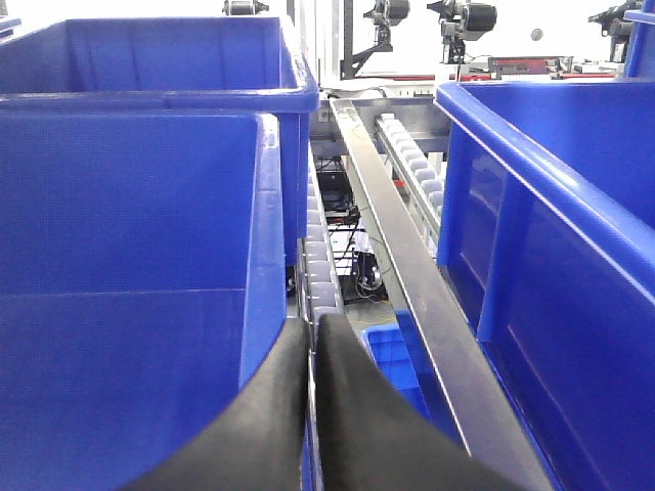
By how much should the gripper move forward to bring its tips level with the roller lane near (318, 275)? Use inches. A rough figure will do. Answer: 13 inches.
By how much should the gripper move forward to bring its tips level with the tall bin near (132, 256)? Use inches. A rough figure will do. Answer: 11 inches.
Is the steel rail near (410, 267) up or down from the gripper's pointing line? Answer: Down.
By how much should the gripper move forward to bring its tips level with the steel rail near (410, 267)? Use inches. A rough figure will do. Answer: 11 inches.
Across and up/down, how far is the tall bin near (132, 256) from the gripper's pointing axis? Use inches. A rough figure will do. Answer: Left 6 inches and down 4 inches.
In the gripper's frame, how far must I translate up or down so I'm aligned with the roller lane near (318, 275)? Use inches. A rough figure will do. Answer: Down 6 inches.
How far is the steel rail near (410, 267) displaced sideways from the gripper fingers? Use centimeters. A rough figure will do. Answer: Right 9 centimeters.
